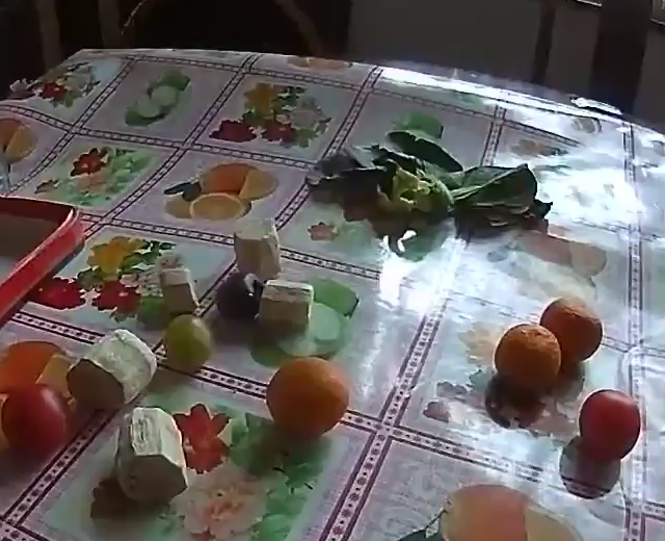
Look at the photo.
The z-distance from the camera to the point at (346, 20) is 172.0 centimeters.
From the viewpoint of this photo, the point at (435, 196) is 44.6 centimeters away.
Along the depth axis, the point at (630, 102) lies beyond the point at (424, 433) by 107.4 centimeters.
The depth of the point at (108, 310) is 35.5 centimeters.
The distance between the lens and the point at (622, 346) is 35.3 centimeters.
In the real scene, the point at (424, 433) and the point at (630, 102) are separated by 135.1 centimeters, point to point.
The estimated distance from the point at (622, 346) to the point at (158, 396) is 26.5 centimeters.
